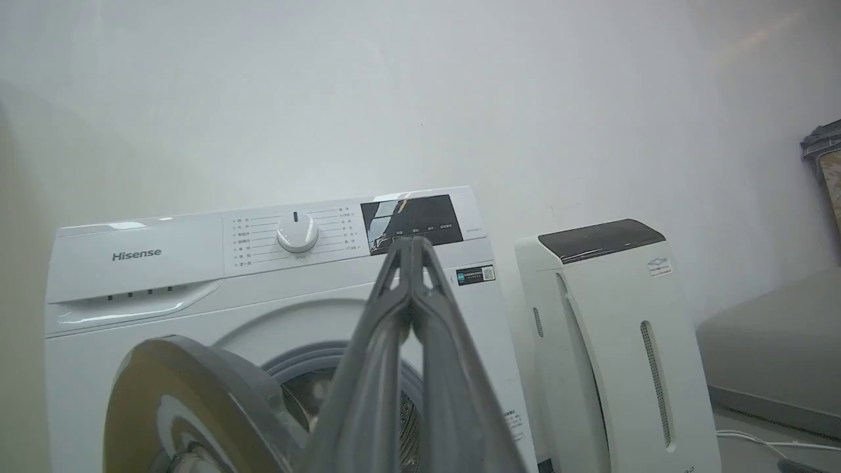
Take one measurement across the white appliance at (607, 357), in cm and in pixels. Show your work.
Actual span ≈ 40.4 cm
Endpoints: (539, 371), (696, 340)
Apparent span = √((696 - 539)² + (371 - 340)²) = 160 px
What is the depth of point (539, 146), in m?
1.198
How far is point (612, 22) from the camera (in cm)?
134.8
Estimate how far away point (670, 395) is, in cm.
75.0
